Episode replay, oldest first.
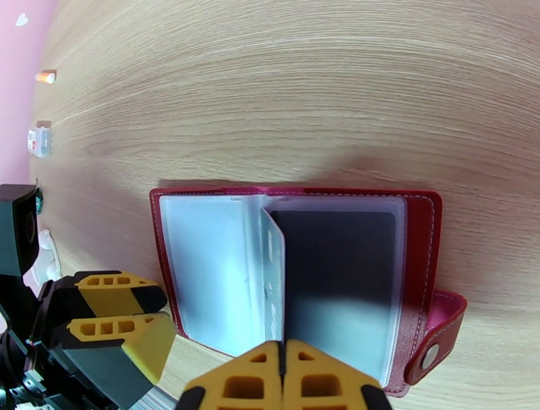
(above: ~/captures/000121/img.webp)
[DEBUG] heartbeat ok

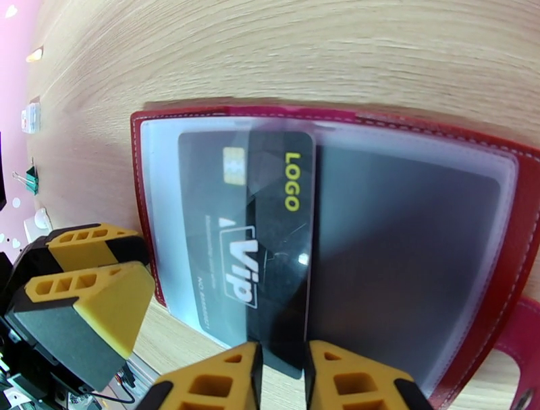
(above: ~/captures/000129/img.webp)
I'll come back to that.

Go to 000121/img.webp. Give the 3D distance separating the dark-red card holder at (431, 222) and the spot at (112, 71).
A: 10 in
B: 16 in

A

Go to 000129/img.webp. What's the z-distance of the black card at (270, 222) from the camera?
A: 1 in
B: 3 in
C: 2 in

B

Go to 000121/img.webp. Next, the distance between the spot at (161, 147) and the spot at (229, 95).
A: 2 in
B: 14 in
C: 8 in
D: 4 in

A

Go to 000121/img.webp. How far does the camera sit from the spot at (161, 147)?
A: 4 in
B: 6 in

B

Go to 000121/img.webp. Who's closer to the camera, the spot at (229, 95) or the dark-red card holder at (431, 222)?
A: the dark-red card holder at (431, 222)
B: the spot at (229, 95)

A

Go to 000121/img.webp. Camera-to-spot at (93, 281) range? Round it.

6 in

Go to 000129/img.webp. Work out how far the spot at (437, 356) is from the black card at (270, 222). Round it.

3 in

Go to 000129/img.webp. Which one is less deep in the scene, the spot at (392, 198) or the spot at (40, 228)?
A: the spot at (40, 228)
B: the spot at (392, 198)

B

